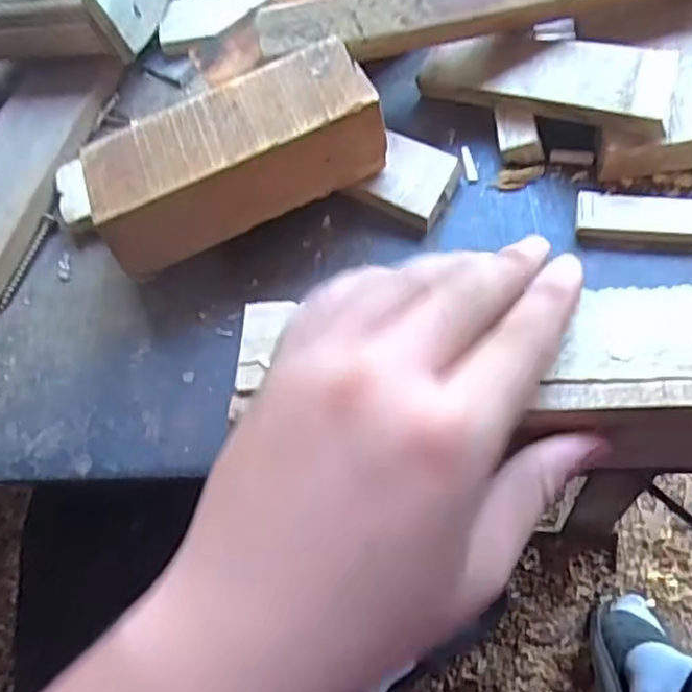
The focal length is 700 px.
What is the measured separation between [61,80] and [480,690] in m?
0.813

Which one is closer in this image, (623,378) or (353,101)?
(623,378)

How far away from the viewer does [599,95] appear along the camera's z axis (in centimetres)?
28.0

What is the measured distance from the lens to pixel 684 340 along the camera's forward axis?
8.49 inches

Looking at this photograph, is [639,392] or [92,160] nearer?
[639,392]

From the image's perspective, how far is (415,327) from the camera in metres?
0.196

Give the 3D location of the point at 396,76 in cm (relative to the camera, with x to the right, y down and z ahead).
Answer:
(2.5, -13.2, 34.2)

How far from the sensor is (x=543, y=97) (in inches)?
11.49

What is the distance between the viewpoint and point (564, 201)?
299 millimetres

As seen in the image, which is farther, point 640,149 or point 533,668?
point 533,668

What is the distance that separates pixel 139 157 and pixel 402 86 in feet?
0.439

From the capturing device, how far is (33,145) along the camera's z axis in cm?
34.6

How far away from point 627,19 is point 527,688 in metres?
0.797

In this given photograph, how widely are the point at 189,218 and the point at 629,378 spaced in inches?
7.12

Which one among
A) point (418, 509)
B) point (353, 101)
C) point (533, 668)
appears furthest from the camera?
point (533, 668)

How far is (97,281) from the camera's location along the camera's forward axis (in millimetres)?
322

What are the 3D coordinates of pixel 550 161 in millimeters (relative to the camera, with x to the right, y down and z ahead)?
(92, -82, 307)

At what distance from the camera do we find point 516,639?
871mm

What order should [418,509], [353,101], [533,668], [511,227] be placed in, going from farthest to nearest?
1. [533,668]
2. [511,227]
3. [353,101]
4. [418,509]

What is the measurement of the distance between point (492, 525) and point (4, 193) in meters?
0.274

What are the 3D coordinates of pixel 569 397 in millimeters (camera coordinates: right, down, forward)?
(70, 16, 214)

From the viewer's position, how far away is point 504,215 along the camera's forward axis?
30.2cm

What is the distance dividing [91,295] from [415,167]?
0.155 metres
